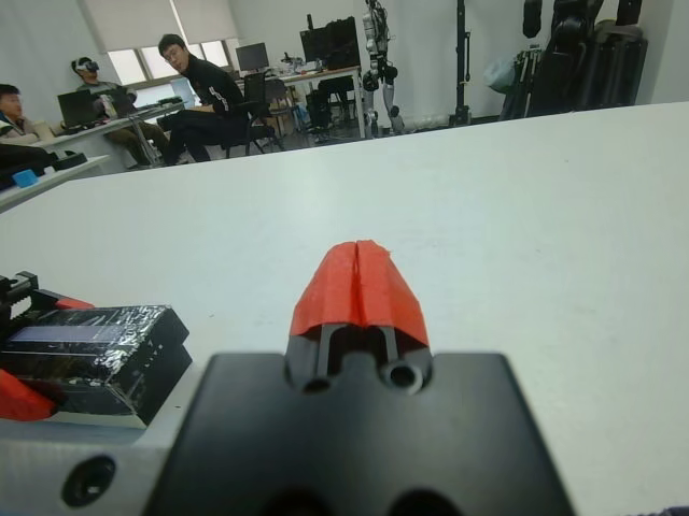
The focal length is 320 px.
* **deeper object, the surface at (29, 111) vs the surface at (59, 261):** The surface at (29, 111).
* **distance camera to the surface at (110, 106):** 265.1 centimetres.
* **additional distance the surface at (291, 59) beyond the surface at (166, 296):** 291.5 centimetres.
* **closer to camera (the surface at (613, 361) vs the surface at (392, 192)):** The surface at (613, 361).
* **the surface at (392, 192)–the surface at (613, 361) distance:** 27.8 centimetres.
